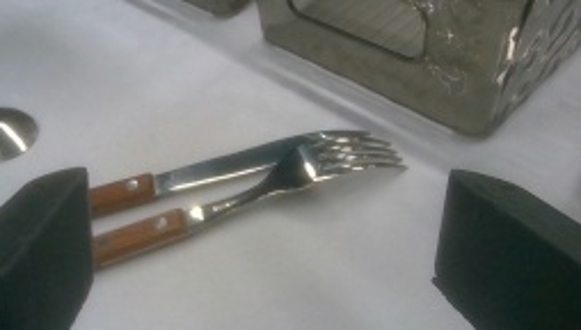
The distance of the knife at <227, 166> from the fork at <284, 173> is about 1.3 in.
The distance of the point at <188, 191> from the point at <353, 85> is about 4.2 in.
The distance of the point at <152, 83> from the point at <44, 262> is about 9.6 in.
The distance of the point at <184, 83> from the point at <316, 200> is about 4.7 in.
Of the pair the fork at <284, 173> and the point at <353, 85>, the one farther out is the point at <353, 85>.
The point at <184, 83> lies at roughly 11.7 in from the camera.
Measured from the camera, the knife at <227, 166> is 9.6 in away.
The scene depth at the point at <188, 191> is 9.5 in.
